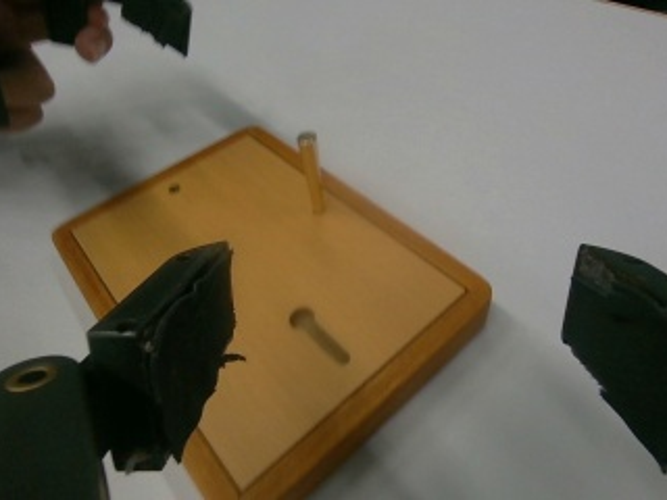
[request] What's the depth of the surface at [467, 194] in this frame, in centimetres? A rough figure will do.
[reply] 24
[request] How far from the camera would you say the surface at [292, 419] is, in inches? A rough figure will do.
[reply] 6
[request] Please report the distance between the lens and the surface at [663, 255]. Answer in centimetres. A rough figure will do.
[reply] 20
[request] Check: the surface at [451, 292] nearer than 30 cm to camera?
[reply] yes
